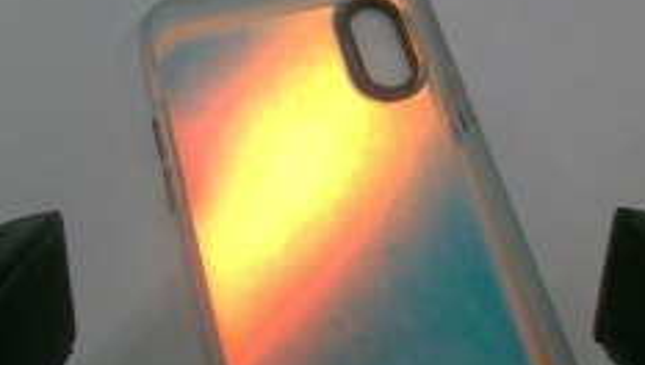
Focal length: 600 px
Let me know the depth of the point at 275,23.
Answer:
15.8 centimetres
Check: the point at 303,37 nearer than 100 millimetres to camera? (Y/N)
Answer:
N
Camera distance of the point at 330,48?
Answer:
15.7 centimetres
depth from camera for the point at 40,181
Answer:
13.3 centimetres
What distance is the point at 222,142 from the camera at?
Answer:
14.3 centimetres
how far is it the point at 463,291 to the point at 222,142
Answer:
6.6 centimetres
